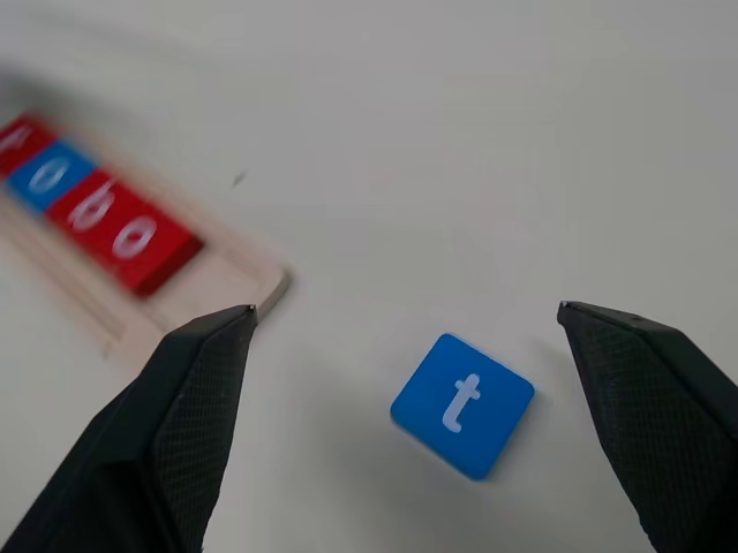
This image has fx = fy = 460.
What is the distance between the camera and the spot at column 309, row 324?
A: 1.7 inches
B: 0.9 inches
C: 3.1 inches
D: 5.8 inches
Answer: D
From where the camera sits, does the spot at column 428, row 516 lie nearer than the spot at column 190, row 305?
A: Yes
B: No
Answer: A
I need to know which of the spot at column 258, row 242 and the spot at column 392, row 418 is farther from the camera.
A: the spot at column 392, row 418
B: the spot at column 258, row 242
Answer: B
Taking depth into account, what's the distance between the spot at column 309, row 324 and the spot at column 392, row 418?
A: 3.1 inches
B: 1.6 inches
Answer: B
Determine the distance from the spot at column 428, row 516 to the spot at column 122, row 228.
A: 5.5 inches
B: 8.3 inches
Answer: A
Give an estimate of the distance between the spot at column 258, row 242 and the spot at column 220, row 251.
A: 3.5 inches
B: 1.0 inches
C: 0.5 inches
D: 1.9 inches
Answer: C
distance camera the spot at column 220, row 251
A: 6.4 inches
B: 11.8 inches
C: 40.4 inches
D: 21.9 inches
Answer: A
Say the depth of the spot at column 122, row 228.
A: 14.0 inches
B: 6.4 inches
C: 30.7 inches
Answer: B
